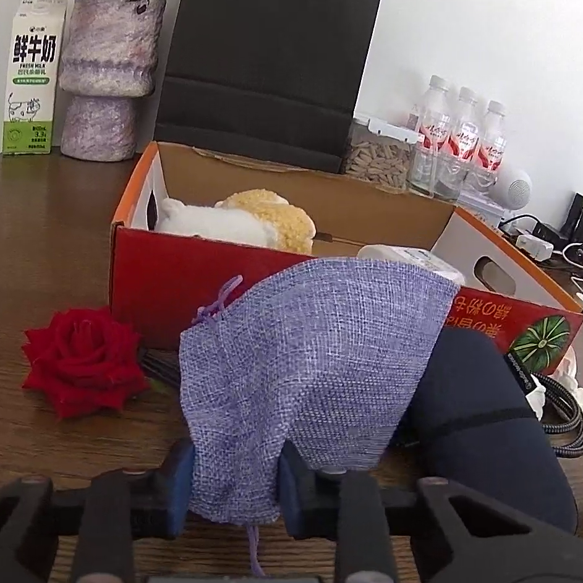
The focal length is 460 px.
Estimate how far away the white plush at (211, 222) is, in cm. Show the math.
Physical size ≈ 8.2 cm
Endpoints: (159, 214), (275, 232)
Size in the image = √((275 − 159)² + (232 − 214)²) = 117 px
Depth = focal length × physical size ÷ size in the image = 460 × 8.2 ÷ 117 = 32.2 cm
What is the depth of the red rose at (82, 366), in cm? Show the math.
Physical size ≈ 4.9 cm
Endpoints: (74, 309), (89, 413)
Size in the image = √((89 − 74)² + (413 − 309)²) = 105 px
Depth = focal length × physical size ÷ size in the image = 460 × 4.9 ÷ 105 = 21.5 cm
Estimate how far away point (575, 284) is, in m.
0.58
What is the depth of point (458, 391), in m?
0.21
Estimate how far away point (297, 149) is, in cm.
58.7
